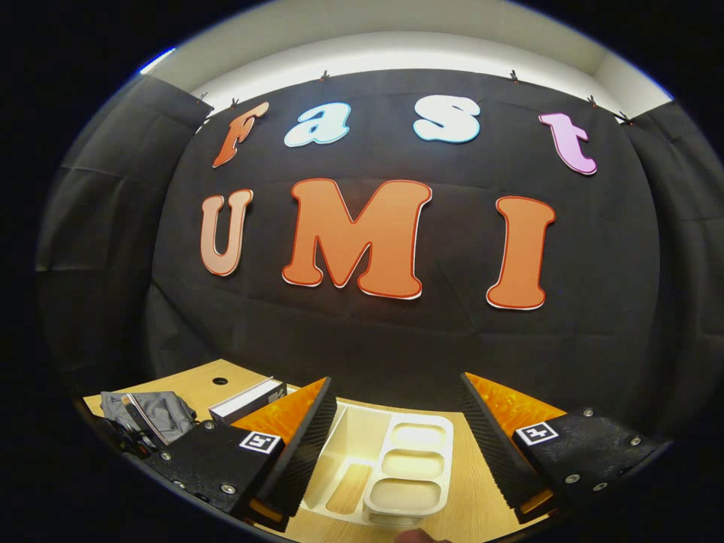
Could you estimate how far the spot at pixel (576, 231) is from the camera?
Around 402 mm.

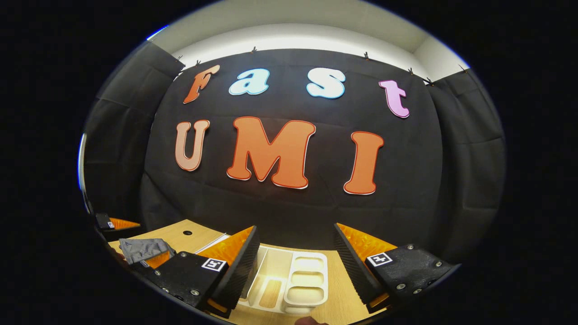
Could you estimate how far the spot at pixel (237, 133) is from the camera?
Around 582 mm.

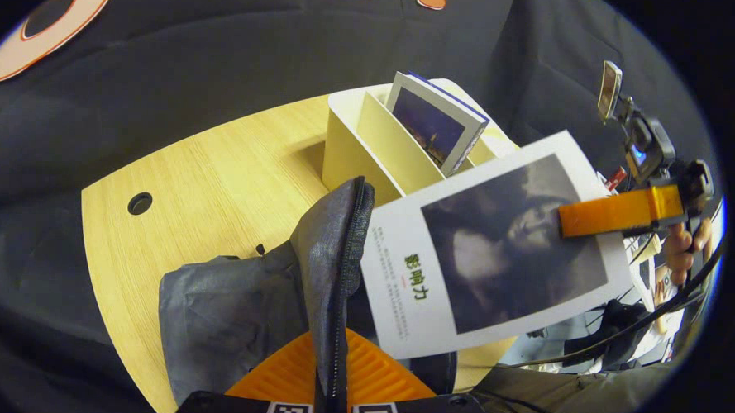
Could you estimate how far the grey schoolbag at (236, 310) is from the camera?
Around 285 mm.

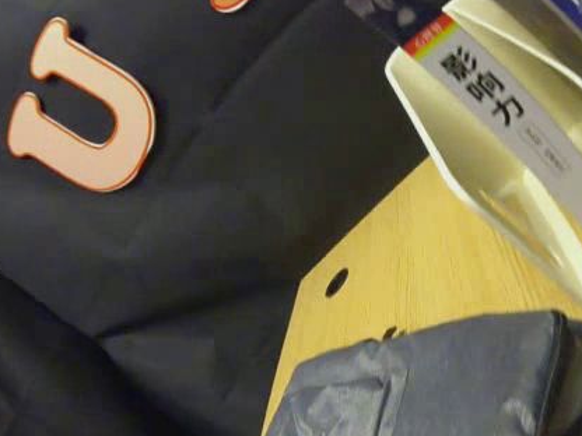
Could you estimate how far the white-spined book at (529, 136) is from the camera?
Around 226 mm.

